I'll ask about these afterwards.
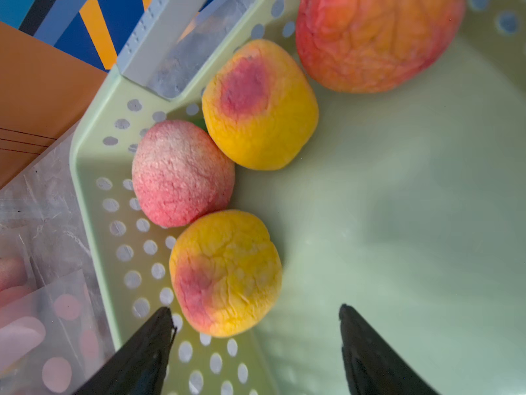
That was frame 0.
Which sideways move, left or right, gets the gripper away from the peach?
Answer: left
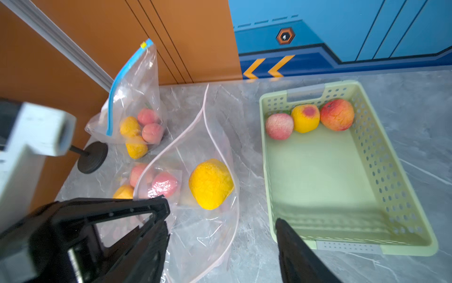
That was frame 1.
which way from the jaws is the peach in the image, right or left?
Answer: right
